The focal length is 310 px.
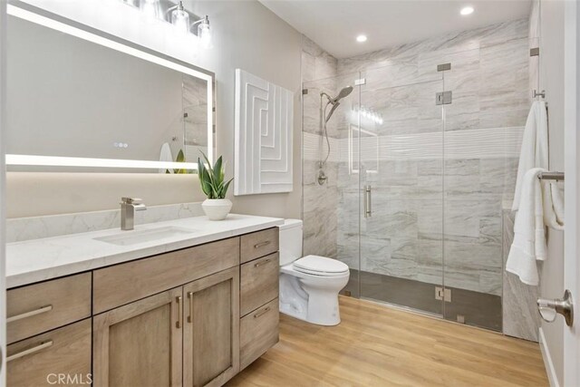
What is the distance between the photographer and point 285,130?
2.93 m

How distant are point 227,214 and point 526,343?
228cm

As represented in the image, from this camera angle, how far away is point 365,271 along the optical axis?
3340 mm

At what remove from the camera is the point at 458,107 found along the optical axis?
2957mm

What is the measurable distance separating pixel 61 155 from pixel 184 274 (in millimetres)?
836

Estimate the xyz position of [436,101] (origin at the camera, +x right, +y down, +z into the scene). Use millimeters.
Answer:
(1391, -870, 2980)

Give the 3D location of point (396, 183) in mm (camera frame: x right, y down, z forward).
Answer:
(1100, -103, 3238)

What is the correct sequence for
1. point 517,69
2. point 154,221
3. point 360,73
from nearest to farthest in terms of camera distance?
point 154,221
point 517,69
point 360,73

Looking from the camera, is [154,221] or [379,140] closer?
[154,221]

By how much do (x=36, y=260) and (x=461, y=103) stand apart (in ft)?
10.8

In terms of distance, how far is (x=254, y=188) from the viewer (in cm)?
259

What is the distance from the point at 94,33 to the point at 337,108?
7.67ft

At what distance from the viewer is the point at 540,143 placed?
6.47 feet

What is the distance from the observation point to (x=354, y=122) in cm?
331

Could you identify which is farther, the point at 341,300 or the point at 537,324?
the point at 341,300

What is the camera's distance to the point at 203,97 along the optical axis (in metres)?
2.19

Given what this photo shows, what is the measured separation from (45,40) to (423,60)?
3206 mm

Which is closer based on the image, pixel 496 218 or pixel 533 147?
pixel 533 147

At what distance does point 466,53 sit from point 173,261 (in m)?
3.08

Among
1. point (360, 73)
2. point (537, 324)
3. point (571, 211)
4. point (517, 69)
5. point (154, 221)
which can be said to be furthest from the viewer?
point (360, 73)

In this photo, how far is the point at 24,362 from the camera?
2.96 ft

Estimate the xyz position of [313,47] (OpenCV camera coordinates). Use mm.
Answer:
(253, -1598, 3434)

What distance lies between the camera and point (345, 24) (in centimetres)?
300
